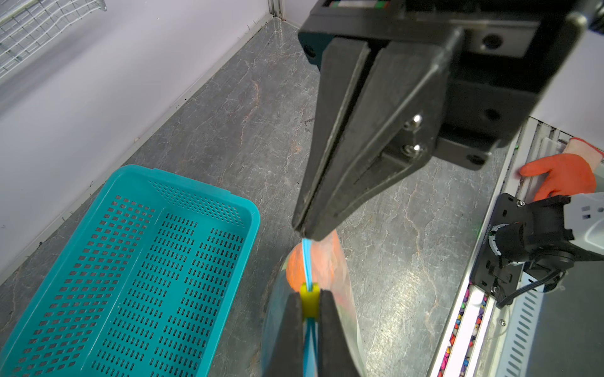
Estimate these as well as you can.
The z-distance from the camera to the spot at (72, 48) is 35.3 centimetres.
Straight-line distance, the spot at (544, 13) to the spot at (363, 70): 5.2 centimetres.
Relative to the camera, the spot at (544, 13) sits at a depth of 6.1 centimetres.
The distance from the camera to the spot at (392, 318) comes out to 37.2 centimetres.
